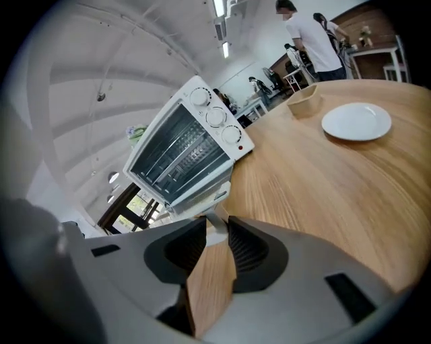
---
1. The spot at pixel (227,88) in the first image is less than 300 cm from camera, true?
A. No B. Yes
A
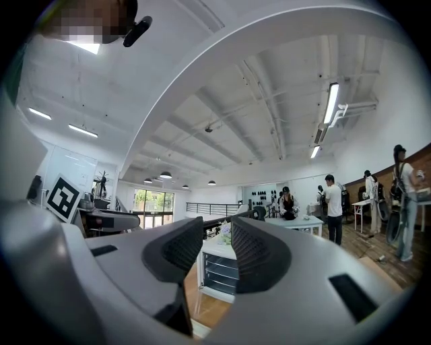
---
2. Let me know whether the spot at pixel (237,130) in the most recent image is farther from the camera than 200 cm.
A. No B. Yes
B
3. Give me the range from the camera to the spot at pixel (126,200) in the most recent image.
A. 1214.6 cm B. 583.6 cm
B
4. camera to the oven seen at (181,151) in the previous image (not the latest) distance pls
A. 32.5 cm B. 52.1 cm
A
